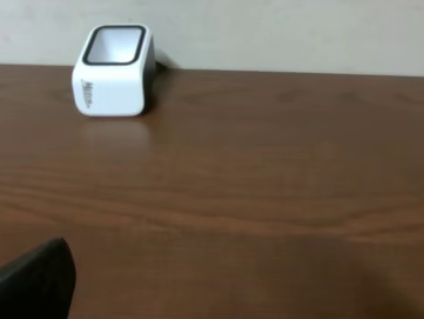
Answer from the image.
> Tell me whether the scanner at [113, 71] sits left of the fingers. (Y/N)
Y
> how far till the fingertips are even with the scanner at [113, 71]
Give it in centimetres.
36.5 cm
